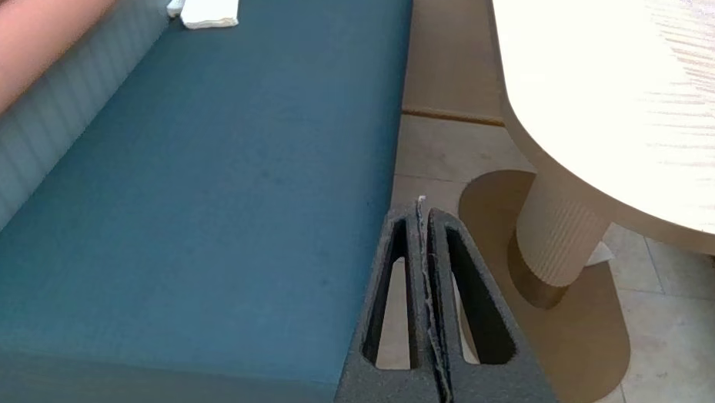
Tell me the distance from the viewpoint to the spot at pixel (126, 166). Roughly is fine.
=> Around 0.80 m.
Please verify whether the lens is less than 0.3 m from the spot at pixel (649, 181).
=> No.
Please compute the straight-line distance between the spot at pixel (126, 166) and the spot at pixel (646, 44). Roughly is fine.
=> ~0.73 m
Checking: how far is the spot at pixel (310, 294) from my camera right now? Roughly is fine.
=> I'd estimate 0.64 m.
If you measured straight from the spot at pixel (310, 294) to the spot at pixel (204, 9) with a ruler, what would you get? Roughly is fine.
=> roughly 0.81 m
